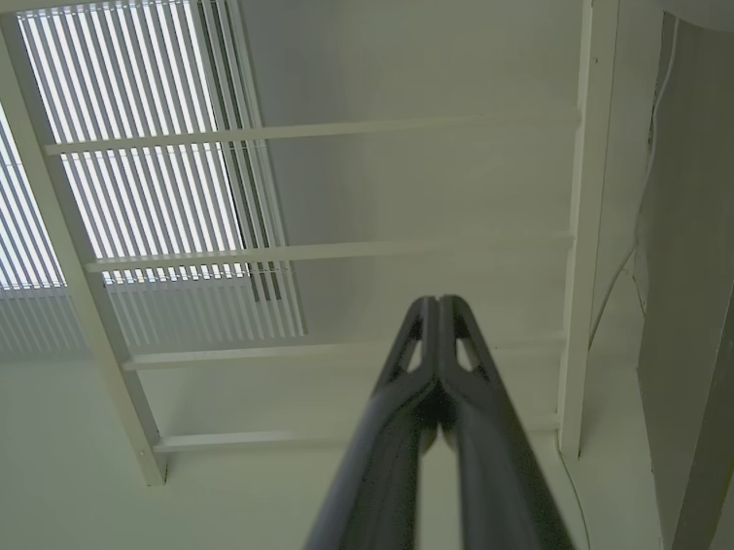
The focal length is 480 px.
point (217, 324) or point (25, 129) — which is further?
point (217, 324)

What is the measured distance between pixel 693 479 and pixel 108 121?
119.7cm

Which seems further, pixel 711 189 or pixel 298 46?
pixel 298 46

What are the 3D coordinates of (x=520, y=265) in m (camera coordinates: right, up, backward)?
(0.333, 0.019, -1.005)

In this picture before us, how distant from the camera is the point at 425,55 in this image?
2.888 ft

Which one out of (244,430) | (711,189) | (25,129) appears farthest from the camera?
(244,430)

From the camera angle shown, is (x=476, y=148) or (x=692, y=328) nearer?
(x=692, y=328)

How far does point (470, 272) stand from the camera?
1.033 m

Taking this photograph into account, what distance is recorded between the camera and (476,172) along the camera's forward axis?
38.02 inches

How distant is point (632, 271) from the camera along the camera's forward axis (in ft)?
2.571

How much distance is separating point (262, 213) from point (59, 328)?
61.0 cm

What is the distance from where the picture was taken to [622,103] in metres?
0.763

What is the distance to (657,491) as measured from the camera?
84.6cm

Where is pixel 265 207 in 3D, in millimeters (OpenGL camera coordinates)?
(-203, 137, -997)

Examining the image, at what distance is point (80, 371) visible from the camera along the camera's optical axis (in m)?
1.187

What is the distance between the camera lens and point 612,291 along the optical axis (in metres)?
0.896

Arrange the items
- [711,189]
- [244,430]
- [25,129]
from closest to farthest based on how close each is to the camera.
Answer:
[711,189]
[25,129]
[244,430]

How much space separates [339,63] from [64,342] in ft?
3.061

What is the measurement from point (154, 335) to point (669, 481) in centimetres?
109.0

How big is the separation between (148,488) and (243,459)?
0.209 metres

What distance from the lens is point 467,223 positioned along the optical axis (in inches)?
40.01

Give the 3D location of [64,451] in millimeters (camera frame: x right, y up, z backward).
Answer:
(-667, -392, -1119)

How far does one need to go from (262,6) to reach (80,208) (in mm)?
526
